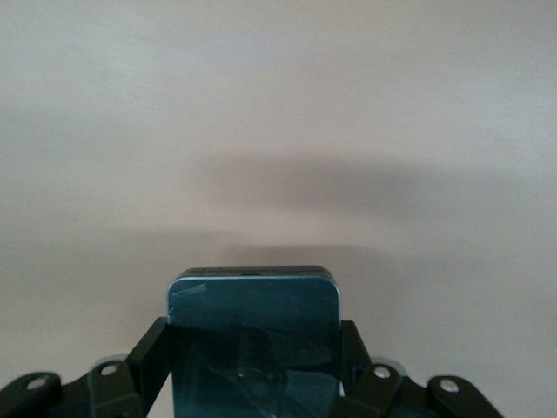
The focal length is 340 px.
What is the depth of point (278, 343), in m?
0.137
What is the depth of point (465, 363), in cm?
24.0
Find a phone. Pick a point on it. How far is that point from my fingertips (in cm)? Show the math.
Where the fingertips would meet: at (258, 333), depth ≈ 16.4 cm
Phone: at (256, 330), depth ≈ 13.7 cm
Forward = object depth - fingertip depth = 13.7 - 16.4 = -2.7 cm
Right of the fingertips ≈ 0.1 cm
Down from the fingertips ≈ -1.1 cm
Distance = √(forward² + right² + down²) = √((-2.7)² + 0.1² + (-1.1)²) = 2.9 cm
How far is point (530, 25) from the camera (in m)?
0.192
